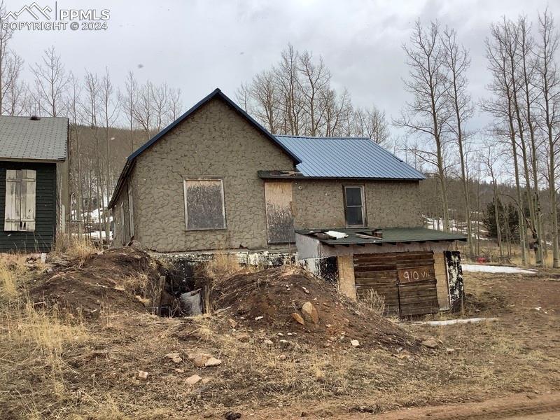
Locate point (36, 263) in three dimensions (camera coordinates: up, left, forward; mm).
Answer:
(-1475, 6701, 11406)

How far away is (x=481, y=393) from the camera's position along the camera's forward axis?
563 cm

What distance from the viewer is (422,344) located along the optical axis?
816cm

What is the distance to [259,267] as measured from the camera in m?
13.8

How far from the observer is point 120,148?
158 ft

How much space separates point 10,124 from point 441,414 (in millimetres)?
19089

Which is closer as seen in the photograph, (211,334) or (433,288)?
(211,334)

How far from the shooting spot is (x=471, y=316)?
14125 millimetres

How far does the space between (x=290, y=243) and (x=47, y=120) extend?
12.6 m

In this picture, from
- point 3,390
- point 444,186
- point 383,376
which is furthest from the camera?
point 444,186

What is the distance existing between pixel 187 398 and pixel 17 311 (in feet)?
14.8

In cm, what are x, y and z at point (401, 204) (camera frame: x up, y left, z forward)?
(22, -519, 1770)

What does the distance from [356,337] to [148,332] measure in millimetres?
3704

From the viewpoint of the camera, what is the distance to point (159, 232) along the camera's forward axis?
13.6 metres

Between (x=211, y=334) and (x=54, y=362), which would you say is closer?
(x=54, y=362)

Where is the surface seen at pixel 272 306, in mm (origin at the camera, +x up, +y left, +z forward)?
(-1908, 145, 8148)

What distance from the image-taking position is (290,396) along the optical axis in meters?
5.25

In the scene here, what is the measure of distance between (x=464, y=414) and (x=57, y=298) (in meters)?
7.10

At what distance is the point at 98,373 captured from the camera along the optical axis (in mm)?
5438

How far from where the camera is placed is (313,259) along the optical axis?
46.3 ft

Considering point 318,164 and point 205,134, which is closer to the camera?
point 205,134

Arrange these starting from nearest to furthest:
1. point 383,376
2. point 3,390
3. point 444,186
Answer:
point 3,390
point 383,376
point 444,186

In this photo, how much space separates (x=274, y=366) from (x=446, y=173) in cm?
2772
